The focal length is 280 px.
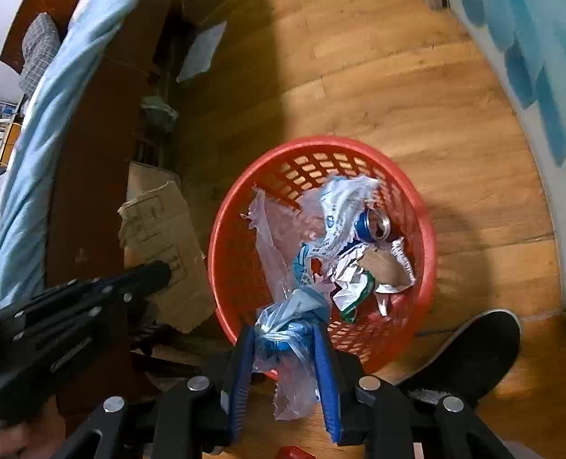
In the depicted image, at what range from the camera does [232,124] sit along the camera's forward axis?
72.4cm

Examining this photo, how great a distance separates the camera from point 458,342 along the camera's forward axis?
37.0 centimetres

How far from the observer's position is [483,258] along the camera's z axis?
0.385 m

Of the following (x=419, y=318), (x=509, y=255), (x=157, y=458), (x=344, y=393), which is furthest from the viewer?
(x=509, y=255)

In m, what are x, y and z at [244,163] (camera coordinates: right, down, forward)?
(-0.093, -0.164, 0.679)

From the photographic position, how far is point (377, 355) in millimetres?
235

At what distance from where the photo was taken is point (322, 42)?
24.37 inches

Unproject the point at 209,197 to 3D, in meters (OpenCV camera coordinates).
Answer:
(-0.192, -0.087, 0.726)

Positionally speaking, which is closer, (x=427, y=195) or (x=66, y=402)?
(x=66, y=402)

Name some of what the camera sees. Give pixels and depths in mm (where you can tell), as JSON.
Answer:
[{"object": "blue can", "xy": [370, 226], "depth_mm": 430}, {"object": "red slotted basket", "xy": [328, 144], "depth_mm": 290}, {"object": "black shoe", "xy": [470, 356], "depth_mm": 351}, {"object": "blue sheet", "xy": [53, 109]}]

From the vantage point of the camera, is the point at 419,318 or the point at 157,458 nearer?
the point at 157,458

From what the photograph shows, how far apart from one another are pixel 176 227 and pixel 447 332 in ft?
1.458

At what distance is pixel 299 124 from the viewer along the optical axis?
61.3cm

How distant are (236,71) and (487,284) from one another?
843mm

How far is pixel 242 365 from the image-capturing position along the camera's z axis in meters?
0.095

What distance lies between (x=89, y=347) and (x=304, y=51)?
773mm

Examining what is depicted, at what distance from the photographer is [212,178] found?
73.0cm

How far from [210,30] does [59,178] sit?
3.074 ft
